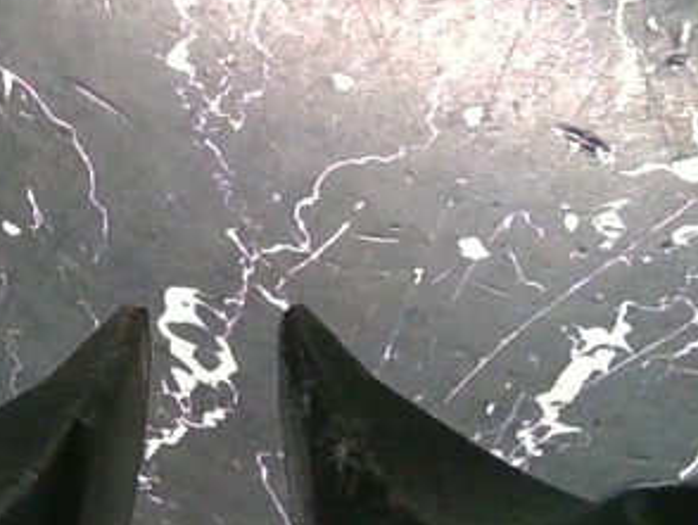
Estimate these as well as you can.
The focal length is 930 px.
Looking at the spot at column 551, row 129 and the spot at column 172, row 521, what sits nearer the lens is the spot at column 551, row 129.
The distance from the camera to the spot at column 240, row 288 comes out to 9.7 inches.
The segment joining the spot at column 511, row 260 and the spot at column 141, row 179 has a length of 3.6 inches.
Between the spot at column 395, row 15 and the spot at column 392, row 305, the one lying at greater depth is the spot at column 392, row 305.
In the real scene, the spot at column 240, row 288 and the spot at column 395, row 15 are separated by 3.9 inches, point to point.
The Euclidean distance from the spot at column 551, row 129 to the spot at column 392, row 305 measures 2.7 inches.
